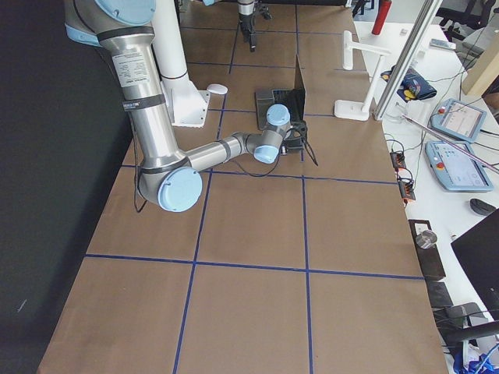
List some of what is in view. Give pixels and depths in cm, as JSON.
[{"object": "grey laptop", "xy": [294, 99], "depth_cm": 151.8}, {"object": "black desk mouse", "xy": [478, 206], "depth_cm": 124.9}, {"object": "thin metal rod", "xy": [435, 132], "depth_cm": 150.8}, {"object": "black monitor", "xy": [476, 251], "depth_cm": 90.1}, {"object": "white computer mouse", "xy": [219, 89], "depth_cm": 154.5}, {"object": "red cylinder bottle", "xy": [383, 12], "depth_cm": 200.9}]
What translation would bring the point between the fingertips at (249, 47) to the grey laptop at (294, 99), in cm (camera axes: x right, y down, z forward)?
23.8, 23.2, 9.3
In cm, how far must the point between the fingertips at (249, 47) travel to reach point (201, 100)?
35.1
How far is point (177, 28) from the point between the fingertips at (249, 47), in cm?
41.0
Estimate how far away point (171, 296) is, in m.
0.96
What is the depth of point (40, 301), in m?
0.97
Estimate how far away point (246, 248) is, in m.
1.05
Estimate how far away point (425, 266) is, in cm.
105.1
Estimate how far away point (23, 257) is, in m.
0.86
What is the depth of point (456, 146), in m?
1.43
